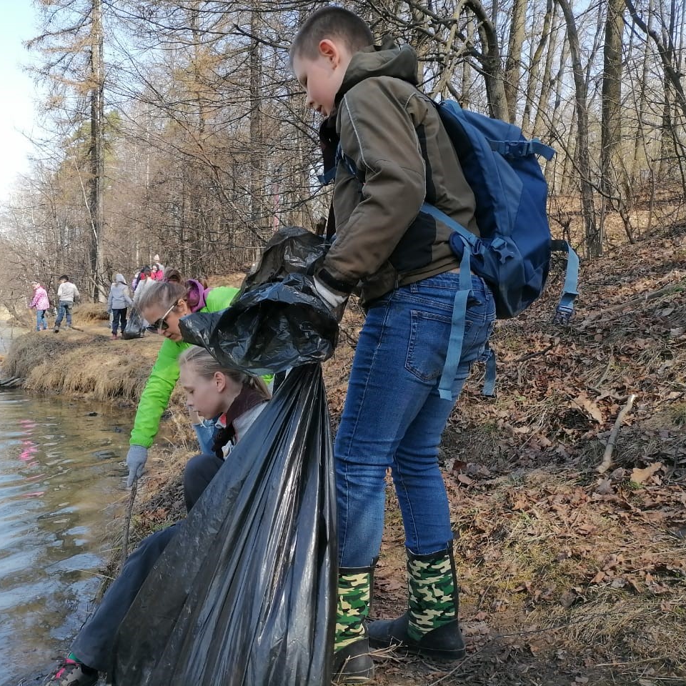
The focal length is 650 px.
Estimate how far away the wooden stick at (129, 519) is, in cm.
291.8
